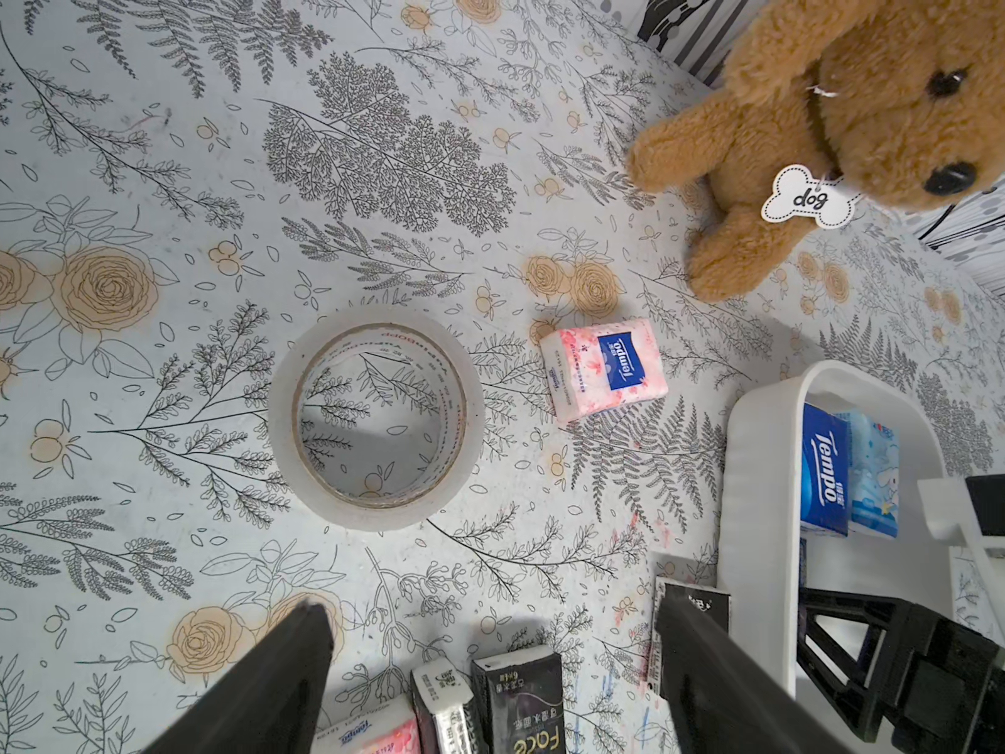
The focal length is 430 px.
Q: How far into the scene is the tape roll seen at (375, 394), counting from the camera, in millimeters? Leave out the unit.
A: 239
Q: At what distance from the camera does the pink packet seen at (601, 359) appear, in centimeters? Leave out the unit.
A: 26.3
